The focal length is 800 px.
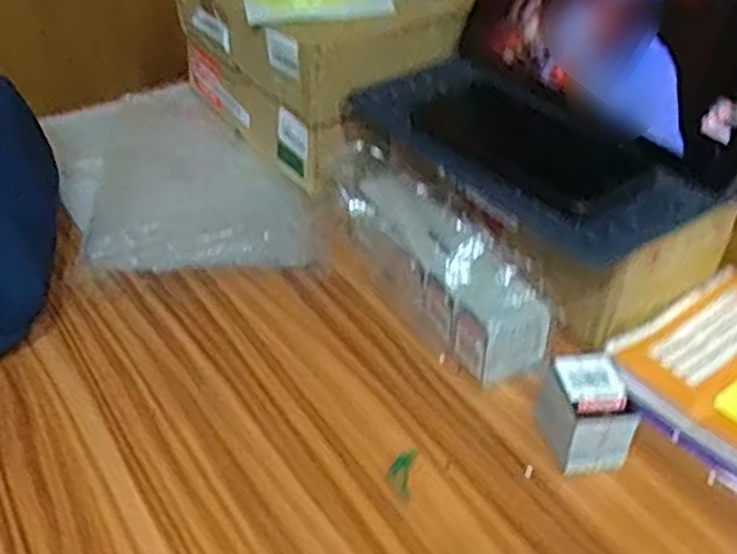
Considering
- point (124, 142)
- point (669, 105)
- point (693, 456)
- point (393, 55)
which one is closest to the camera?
point (693, 456)

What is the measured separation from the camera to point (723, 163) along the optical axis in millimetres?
539

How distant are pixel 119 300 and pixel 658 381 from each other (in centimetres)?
39.2

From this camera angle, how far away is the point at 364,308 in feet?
2.046

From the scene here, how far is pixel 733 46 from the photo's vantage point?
1.733 feet

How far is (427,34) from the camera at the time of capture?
0.667 m

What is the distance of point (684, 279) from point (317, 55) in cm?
32.3

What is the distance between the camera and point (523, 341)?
543mm

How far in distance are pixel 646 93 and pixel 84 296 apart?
44.0 centimetres

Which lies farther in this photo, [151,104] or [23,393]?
[151,104]

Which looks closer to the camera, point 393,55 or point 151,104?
point 393,55

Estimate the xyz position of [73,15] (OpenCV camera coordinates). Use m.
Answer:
(-0.434, -0.384, 1.133)

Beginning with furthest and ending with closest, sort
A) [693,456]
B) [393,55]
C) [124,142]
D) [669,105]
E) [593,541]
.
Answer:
[124,142], [393,55], [669,105], [693,456], [593,541]

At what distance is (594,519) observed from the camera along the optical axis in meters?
0.480

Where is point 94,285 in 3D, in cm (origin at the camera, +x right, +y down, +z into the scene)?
(-21.5, 0.7, 60.5)

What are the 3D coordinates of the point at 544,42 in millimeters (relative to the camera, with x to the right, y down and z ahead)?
(136, -183, 633)

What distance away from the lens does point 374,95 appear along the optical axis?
25.94 inches

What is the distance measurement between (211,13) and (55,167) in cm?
21.2

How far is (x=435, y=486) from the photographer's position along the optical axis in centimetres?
49.2

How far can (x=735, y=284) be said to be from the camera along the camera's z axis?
60.4cm

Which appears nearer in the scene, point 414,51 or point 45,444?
point 45,444

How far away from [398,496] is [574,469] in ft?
0.360

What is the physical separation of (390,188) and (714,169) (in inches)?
8.78
